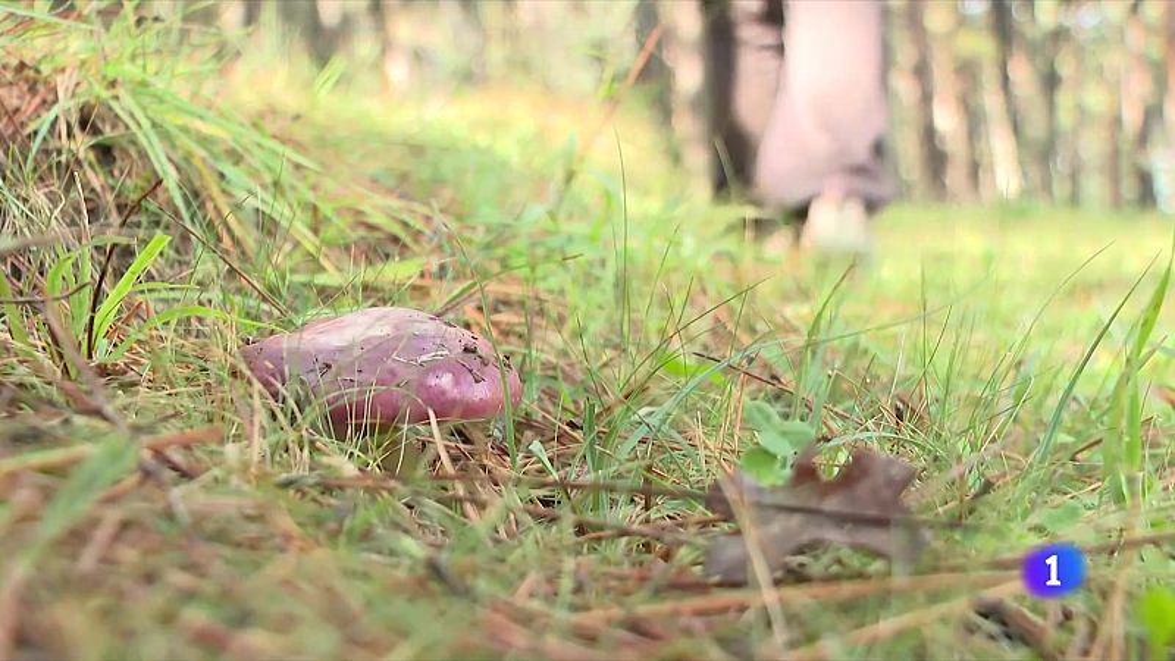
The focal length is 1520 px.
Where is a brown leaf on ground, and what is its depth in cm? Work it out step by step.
Pixel: (815, 513)
Opposite edges: (710, 545), (901, 498)
Size in the image = √((901 − 710)² + (545 − 498)²) = 197 px
Physical size ≈ 5.8 cm
Distance from the camera = focal length × physical size / size in the image = 1520 × 5.8 / 197 = 44.8 cm
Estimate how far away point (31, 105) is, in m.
0.713
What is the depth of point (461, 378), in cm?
54.7
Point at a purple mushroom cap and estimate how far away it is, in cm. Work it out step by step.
Pixel: (388, 369)
Opposite edges: (241, 351), (520, 381)
Size in the image = √((520 − 241)² + (381 − 351)²) = 281 px
Physical size ≈ 10.0 cm
Distance from the camera = focal length × physical size / size in the image = 1520 × 10.0 / 281 = 54.1 cm
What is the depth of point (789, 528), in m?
0.447
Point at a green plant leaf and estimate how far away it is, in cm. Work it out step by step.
Pixel: (128, 284)
Opposite edges: (94, 335), (163, 234)
Size in the image = √((163 − 94)² + (335 − 234)²) = 122 px
Physical size ≈ 4.4 cm
Distance from the camera = focal length × physical size / size in the image = 1520 × 4.4 / 122 = 54.8 cm
